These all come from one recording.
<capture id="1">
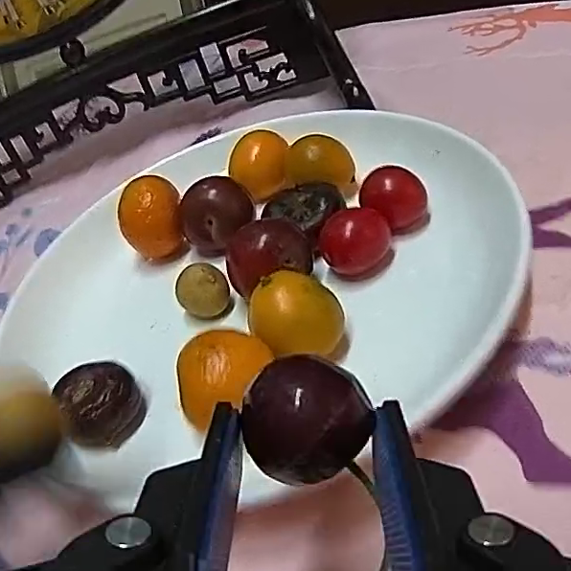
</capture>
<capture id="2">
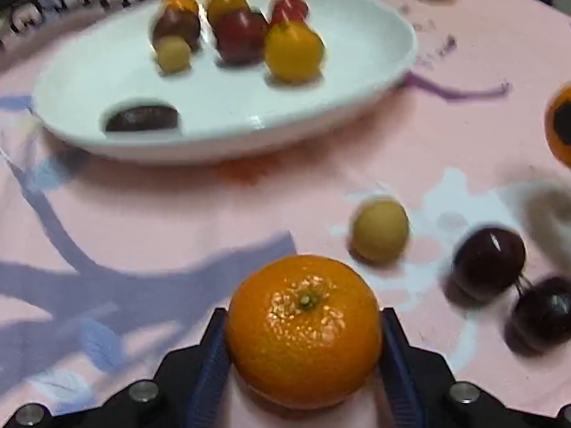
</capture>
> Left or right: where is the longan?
Right
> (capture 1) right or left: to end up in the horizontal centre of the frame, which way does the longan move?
Right
